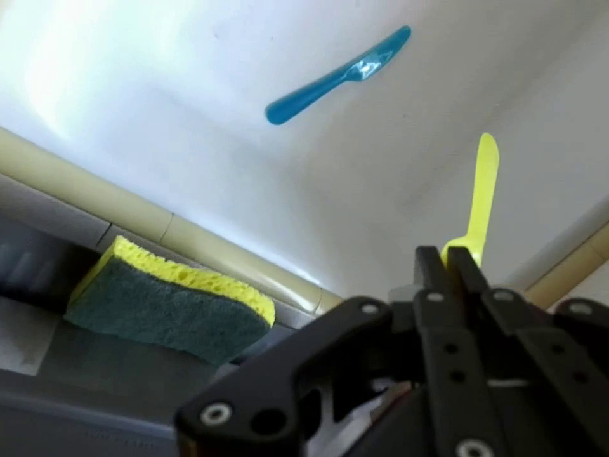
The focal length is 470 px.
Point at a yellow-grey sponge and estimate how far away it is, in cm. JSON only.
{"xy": [170, 304], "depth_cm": 30.1}
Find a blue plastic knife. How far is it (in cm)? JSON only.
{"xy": [339, 76], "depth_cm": 48.9}
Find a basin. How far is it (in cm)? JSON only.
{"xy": [327, 190], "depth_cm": 55.8}
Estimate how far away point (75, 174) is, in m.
0.33
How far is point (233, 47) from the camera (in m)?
0.45
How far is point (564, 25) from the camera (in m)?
0.51
